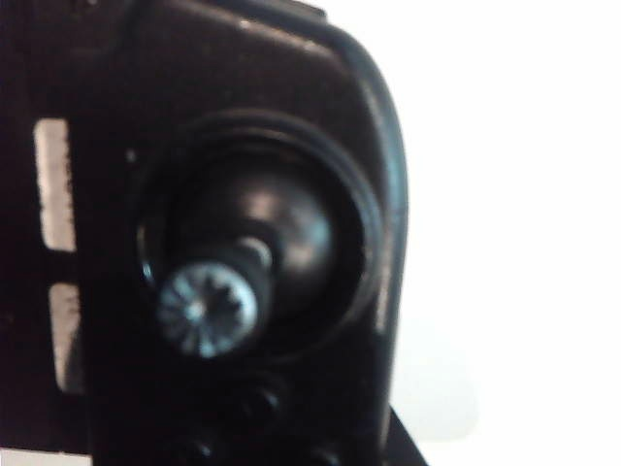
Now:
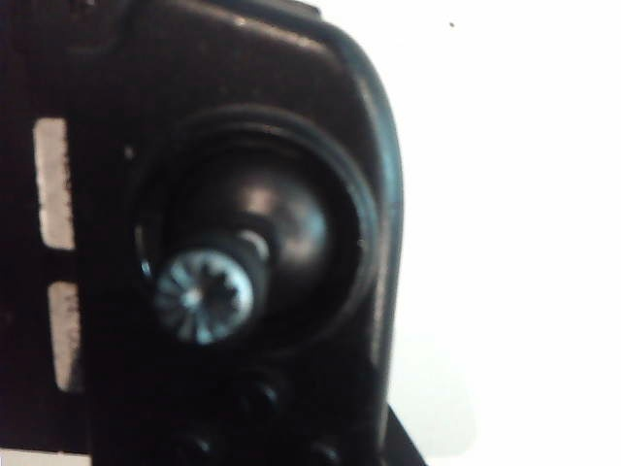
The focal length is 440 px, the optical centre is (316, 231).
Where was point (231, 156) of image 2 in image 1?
moved
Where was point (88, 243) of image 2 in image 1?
on the gripper
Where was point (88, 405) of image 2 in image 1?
on the gripper
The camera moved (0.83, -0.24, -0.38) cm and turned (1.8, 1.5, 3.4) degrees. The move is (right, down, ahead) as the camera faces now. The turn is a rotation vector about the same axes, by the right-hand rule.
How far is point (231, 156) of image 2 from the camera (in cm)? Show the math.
In image 1: it moved, so can't triangulate
Depth ≈ 6.2 cm
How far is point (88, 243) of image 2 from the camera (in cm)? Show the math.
In image 1: it moves with the camera, so can't triangulate
Depth ≈ 6.7 cm
